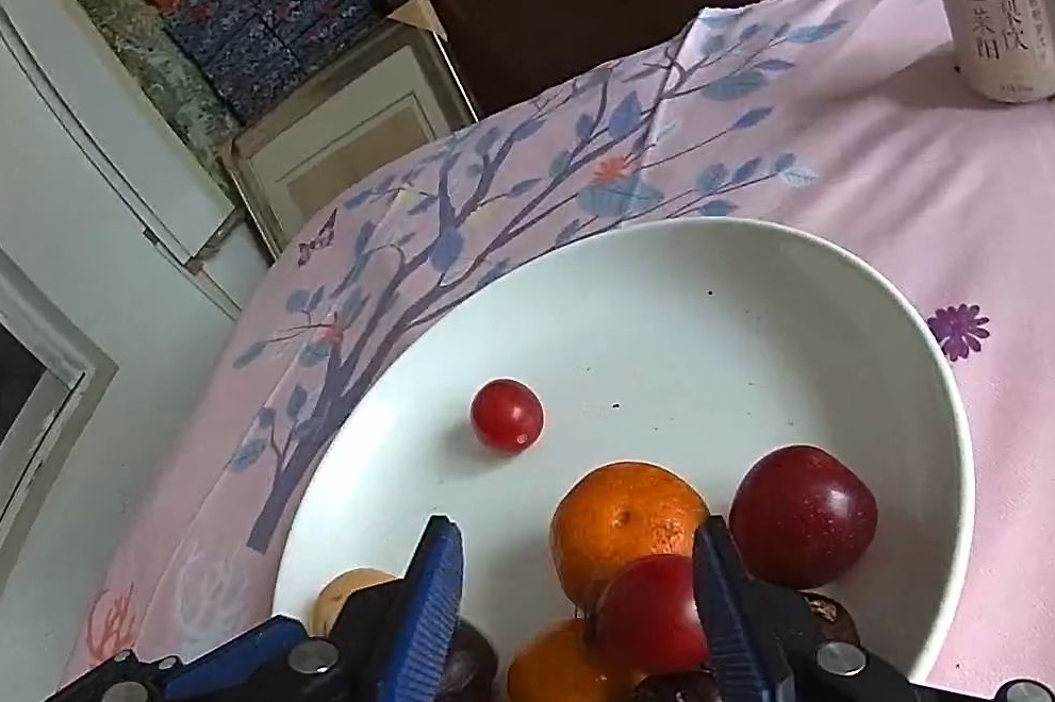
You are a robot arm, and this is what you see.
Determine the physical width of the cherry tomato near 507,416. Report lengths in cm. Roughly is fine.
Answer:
~3 cm
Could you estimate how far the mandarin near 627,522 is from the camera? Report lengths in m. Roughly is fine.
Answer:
~0.17 m
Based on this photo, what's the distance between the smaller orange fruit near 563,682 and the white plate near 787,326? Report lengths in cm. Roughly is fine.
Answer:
~14 cm
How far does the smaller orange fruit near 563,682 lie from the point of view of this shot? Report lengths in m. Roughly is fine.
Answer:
~0.15 m
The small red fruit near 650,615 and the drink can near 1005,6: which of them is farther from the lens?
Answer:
the drink can
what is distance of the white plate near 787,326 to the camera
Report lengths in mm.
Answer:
~228 mm
